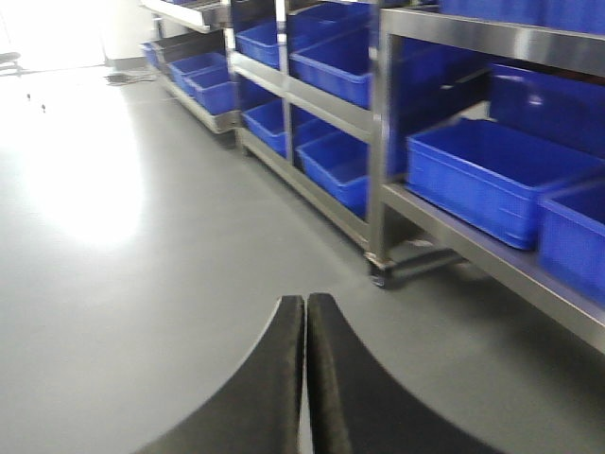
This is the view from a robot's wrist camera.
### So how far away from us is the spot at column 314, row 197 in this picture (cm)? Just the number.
198

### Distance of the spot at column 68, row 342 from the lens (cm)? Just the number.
143

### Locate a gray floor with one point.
column 142, row 284

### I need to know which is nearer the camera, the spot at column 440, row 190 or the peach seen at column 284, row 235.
not in this picture

